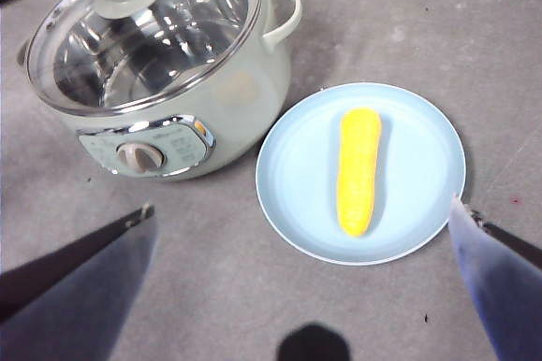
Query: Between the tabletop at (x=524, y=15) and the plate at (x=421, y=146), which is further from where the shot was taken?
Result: the tabletop
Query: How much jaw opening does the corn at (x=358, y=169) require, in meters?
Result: 0.034 m
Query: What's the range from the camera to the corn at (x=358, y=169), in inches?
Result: 15.1 in
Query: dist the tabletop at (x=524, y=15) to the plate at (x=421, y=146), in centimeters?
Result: 22.0 cm
